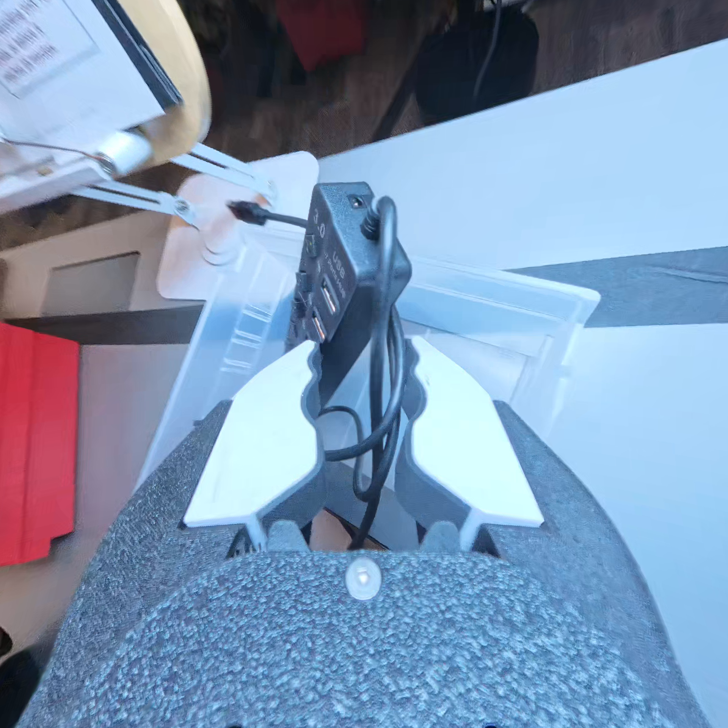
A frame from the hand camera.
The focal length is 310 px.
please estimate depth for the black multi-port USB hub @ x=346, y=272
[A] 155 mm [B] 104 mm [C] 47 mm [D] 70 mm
B
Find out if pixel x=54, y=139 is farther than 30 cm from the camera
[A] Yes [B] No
B
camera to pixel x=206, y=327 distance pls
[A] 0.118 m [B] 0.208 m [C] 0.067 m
B
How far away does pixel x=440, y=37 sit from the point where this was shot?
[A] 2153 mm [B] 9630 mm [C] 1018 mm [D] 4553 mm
C
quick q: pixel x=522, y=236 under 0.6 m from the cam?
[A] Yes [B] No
A
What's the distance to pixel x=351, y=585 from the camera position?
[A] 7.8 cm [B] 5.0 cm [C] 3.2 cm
B
